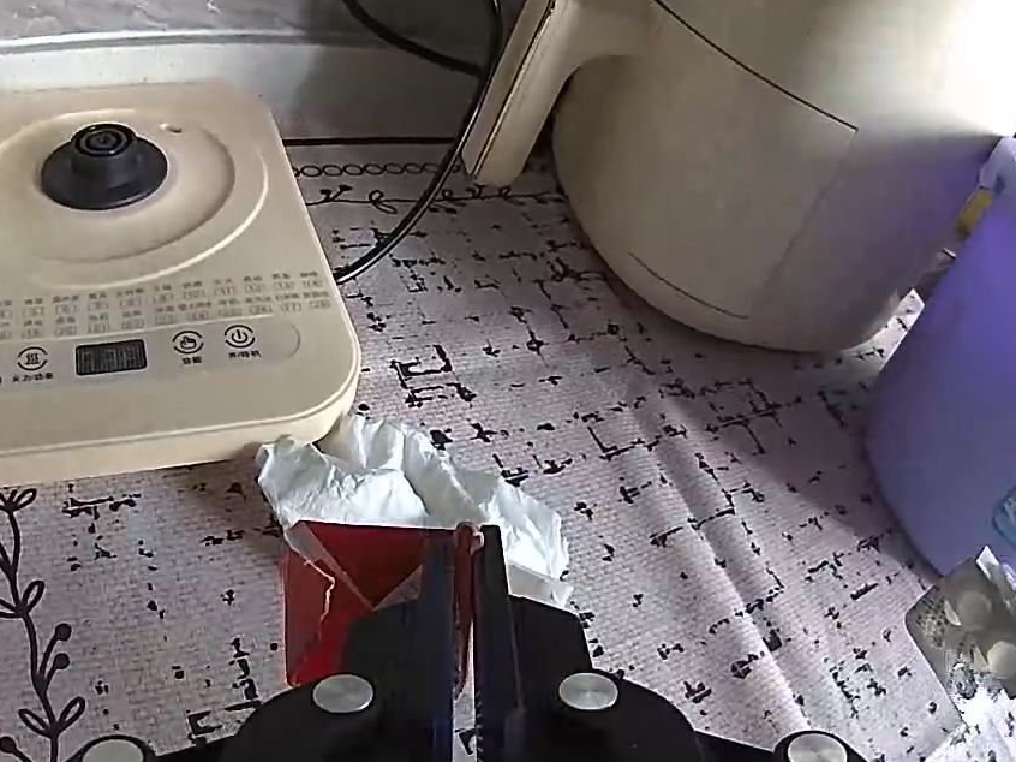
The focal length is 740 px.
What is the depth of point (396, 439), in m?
0.243
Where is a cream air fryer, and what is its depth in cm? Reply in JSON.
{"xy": [812, 52], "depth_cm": 24.9}
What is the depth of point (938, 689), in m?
0.243
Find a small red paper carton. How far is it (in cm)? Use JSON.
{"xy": [345, 572], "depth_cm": 13.3}
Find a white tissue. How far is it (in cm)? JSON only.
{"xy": [371, 475], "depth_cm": 22.3}
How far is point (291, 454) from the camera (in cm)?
22.3
